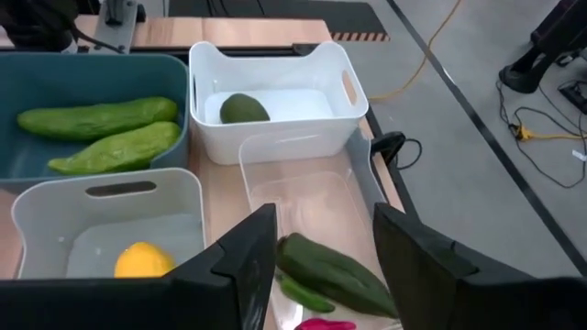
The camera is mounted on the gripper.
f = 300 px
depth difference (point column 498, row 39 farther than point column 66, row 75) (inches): 83
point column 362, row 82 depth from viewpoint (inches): 74
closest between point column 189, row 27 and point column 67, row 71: point column 67, row 71
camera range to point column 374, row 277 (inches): 11
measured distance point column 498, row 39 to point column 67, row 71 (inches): 119
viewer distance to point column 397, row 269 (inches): 3
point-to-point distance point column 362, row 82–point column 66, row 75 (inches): 69
